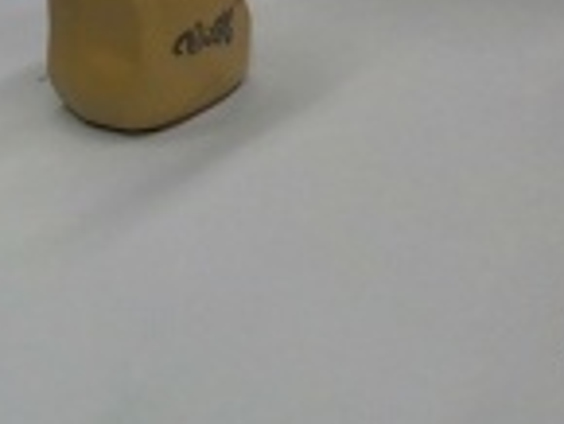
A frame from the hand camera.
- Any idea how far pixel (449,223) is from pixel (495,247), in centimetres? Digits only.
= 1.7
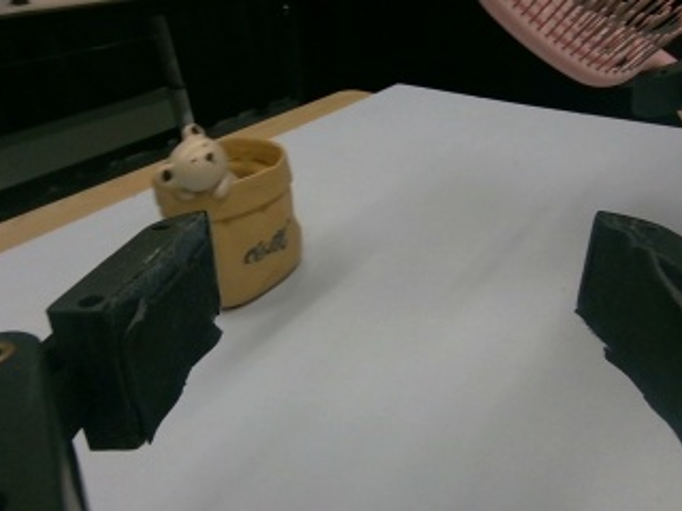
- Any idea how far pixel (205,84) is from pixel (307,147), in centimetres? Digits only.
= 202.6
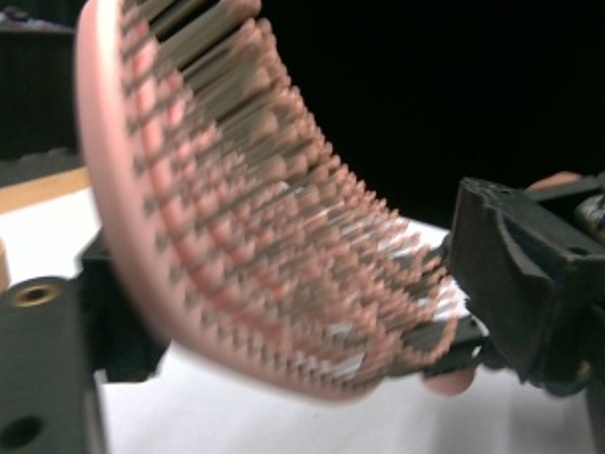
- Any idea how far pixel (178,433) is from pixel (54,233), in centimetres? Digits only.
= 24.4
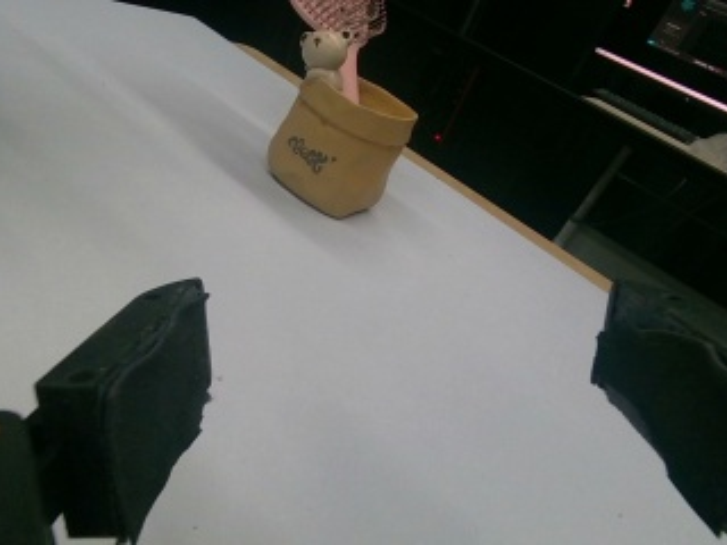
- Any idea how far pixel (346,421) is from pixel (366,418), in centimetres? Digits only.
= 1.0
